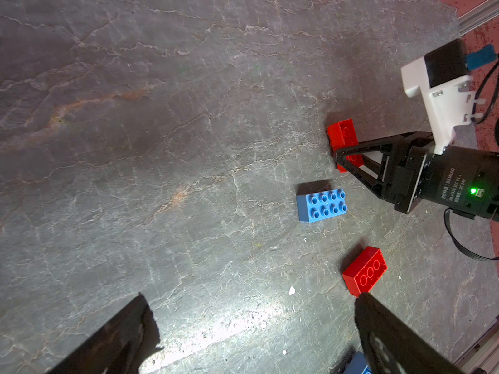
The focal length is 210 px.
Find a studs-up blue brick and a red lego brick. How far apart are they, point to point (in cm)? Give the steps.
Studs-up blue brick: at (320, 205), depth ≈ 26.0 cm
Red lego brick: at (364, 273), depth ≈ 28.3 cm
Gap in the image plane ≈ 11.0 cm
Depth gap = 28.3 - 26.0 = 2.3 cm
Distance = √(gap in the image plane² + depth gap²) = √(11.0² + 2.3²) = 11.2 cm
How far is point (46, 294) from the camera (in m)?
0.159
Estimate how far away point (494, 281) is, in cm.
50.3
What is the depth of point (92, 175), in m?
0.178
